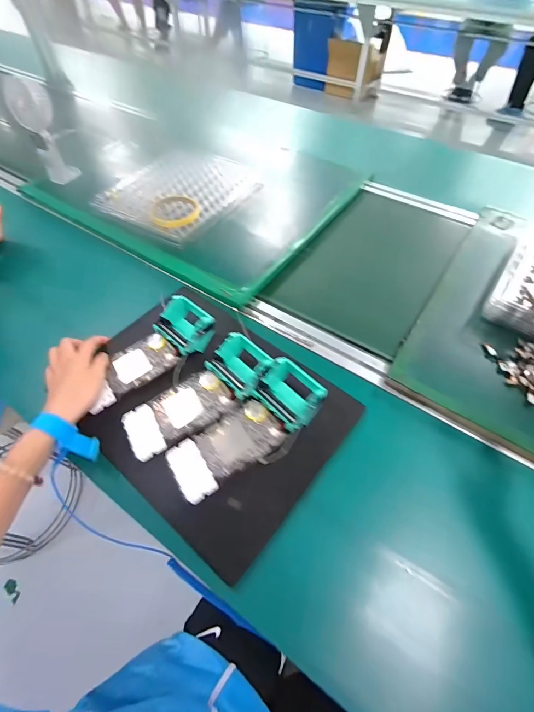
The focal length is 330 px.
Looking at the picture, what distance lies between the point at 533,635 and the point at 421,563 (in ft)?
0.335

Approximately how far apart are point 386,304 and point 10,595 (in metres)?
1.294

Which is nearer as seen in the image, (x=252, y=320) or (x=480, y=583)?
(x=480, y=583)

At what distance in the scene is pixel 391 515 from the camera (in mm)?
402

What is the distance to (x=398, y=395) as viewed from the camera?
432 mm

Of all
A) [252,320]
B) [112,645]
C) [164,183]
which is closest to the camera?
[252,320]

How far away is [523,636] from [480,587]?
4.5cm

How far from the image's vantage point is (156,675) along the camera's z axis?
1.359 ft

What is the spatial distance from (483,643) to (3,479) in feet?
1.622

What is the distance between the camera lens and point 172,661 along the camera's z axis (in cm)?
43.1

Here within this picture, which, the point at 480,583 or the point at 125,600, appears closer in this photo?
the point at 480,583

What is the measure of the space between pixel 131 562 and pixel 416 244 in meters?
1.290

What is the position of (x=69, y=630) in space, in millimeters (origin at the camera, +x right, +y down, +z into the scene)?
(-606, 843, 1006)

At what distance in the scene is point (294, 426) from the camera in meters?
0.373

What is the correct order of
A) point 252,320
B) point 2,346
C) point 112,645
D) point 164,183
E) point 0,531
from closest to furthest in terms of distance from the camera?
1. point 0,531
2. point 252,320
3. point 2,346
4. point 164,183
5. point 112,645

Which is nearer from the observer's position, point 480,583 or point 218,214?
point 480,583

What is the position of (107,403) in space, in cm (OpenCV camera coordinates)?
(-20.2, 6.0, 41.5)

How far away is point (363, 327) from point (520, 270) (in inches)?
10.35

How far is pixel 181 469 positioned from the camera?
0.373 meters

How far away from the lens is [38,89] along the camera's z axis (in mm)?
619

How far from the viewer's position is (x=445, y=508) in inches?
15.15

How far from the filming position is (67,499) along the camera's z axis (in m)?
1.039

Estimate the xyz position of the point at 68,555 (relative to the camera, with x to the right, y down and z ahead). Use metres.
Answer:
(-0.629, 0.634, 1.039)
